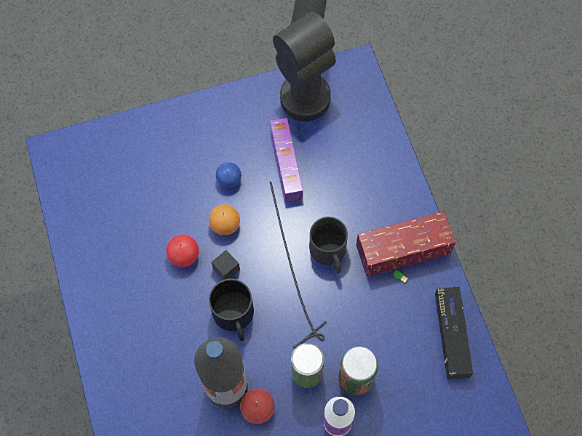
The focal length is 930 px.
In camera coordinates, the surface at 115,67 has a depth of 318cm.
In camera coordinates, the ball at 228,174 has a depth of 209cm.
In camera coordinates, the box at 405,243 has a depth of 200cm.
